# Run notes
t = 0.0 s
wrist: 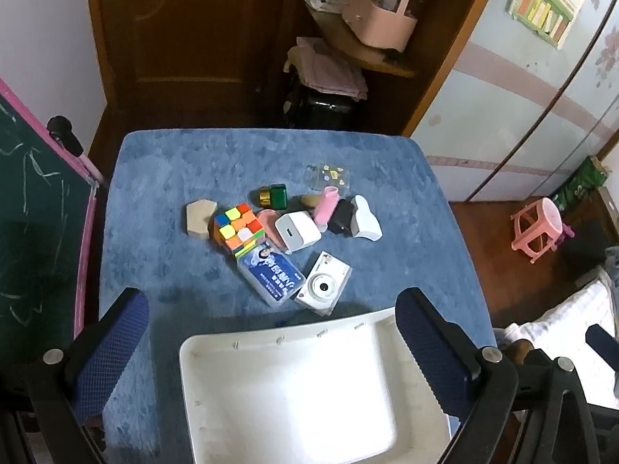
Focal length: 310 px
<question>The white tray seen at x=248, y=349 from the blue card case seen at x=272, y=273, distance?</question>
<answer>4.4 inches</answer>
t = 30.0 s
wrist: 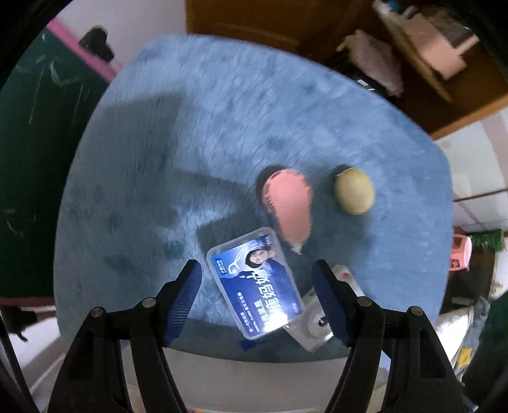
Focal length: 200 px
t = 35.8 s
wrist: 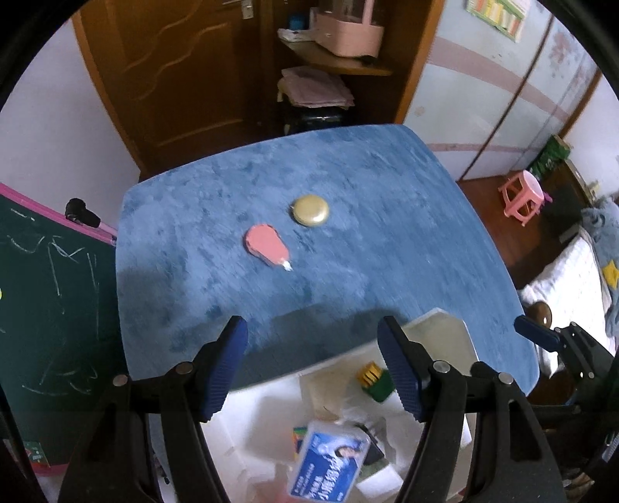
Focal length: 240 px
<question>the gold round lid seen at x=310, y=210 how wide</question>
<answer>2.2 inches</answer>
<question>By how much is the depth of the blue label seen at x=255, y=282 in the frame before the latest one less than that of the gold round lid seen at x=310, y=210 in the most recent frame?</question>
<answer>7.8 inches</answer>
